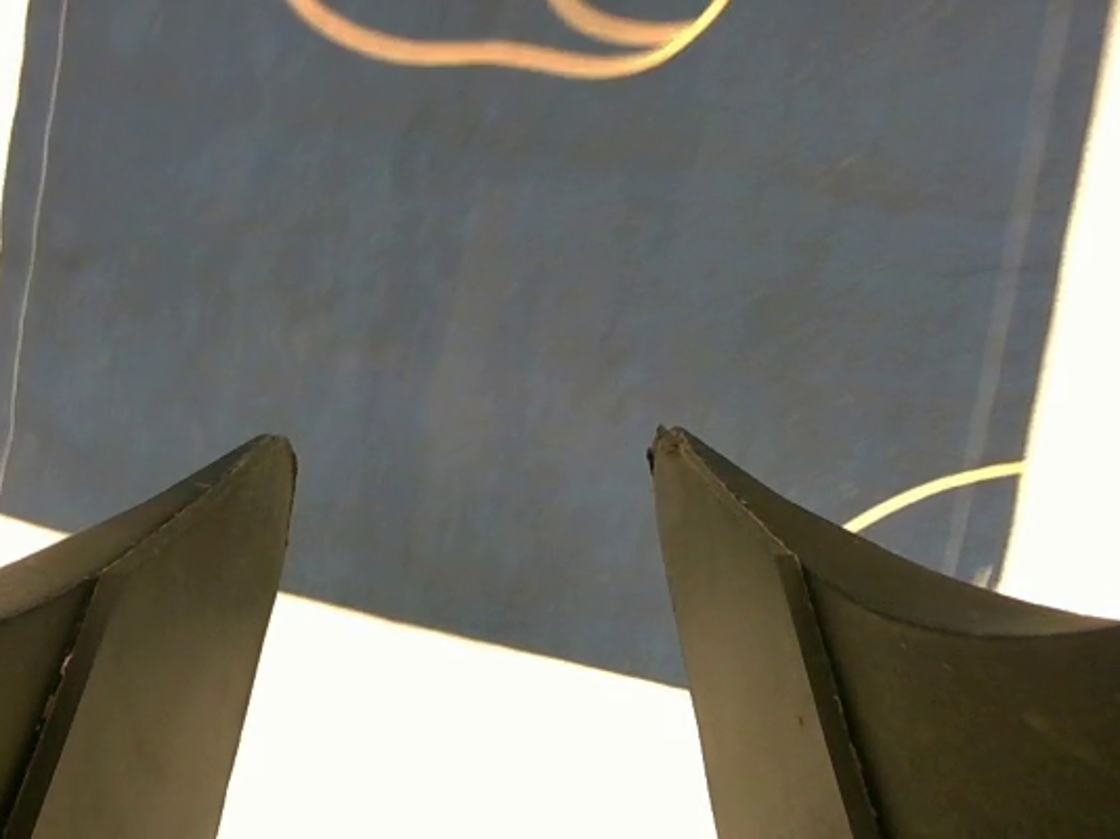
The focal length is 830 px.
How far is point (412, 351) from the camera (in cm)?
35.6
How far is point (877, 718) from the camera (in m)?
0.063
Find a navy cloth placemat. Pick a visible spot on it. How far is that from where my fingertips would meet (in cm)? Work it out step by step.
Where the fingertips would meet: at (472, 449), depth ≈ 14.9 cm
Navy cloth placemat: at (519, 252), depth ≈ 34.5 cm
Ahead = object depth − fingertip depth = 34.5 − 14.9 = 19.6 cm
Right of the fingertips ≈ 1.3 cm
Down from the fingertips ≈ -5.6 cm
Distance = √(ahead² + right² + down²) = √(19.6² + 1.3² + (-5.6)²) = 20.4 cm
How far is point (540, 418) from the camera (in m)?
0.346
